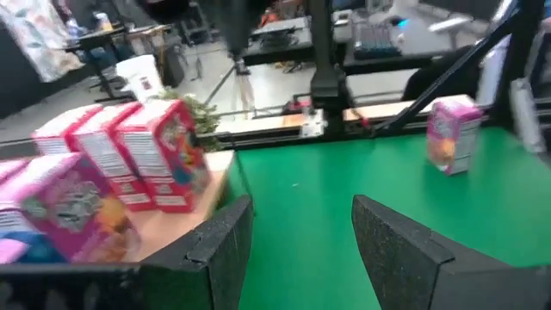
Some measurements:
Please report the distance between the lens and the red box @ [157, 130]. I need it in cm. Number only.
27.9

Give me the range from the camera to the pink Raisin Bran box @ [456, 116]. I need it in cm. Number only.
45.1

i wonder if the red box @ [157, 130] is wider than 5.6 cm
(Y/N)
Y.

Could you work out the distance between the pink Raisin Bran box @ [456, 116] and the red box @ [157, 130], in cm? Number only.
44.8

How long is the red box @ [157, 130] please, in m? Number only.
0.127

